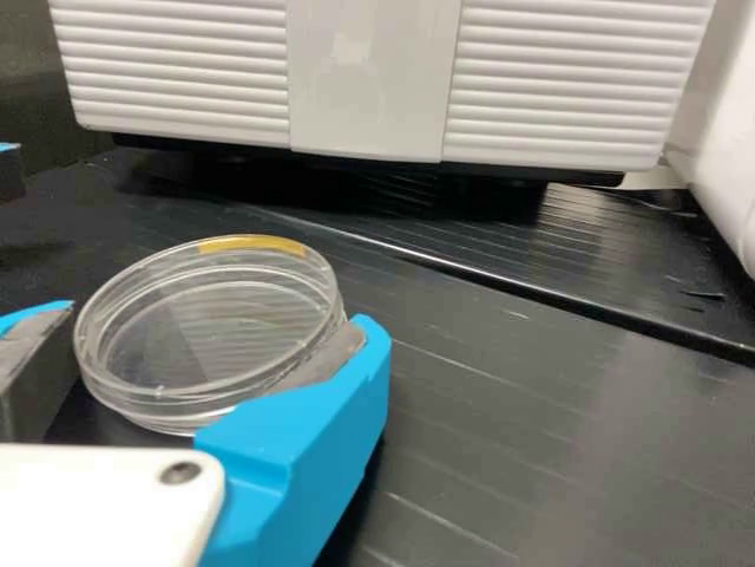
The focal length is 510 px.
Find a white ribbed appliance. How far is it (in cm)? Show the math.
Pixel: (533, 83)
Opposite edges: (69, 85), (683, 85)
Apparent size = 683 − 69 = 614 px
Real size ≈ 31.9 cm
Distance = focal length × real size ÷ apparent size = 510 × 31.9 ÷ 614 = 26.5 cm
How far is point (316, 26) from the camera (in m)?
0.251
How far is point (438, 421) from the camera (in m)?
0.176
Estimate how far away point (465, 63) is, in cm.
25.8
